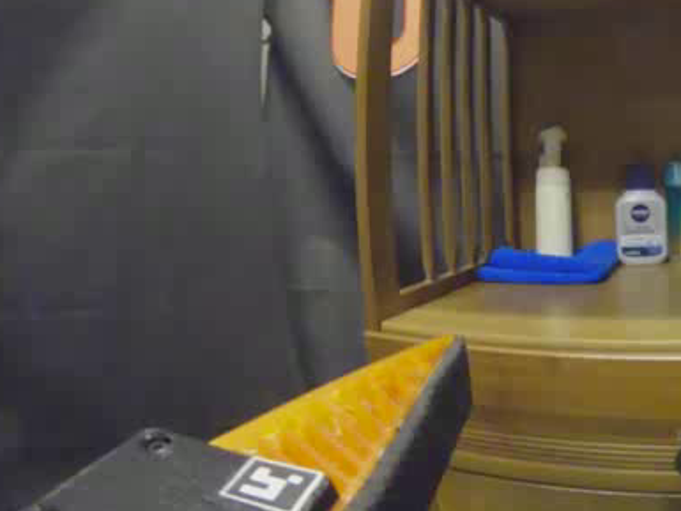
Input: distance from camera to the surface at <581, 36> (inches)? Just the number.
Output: 25
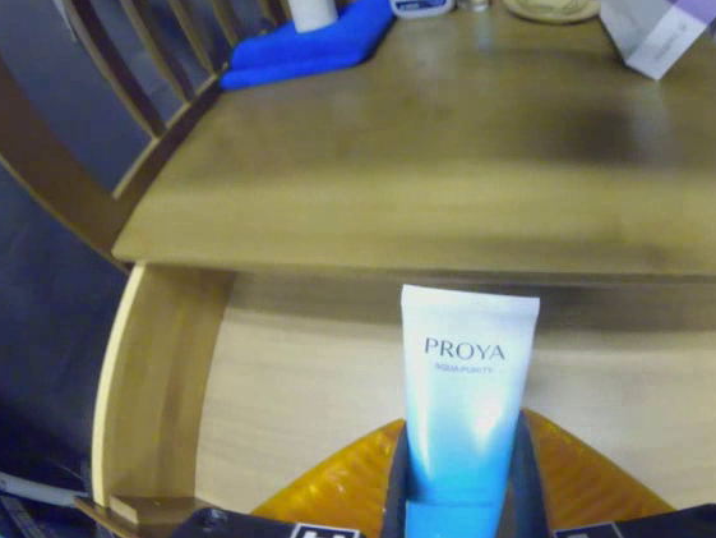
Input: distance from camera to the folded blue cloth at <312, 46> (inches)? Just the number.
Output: 12
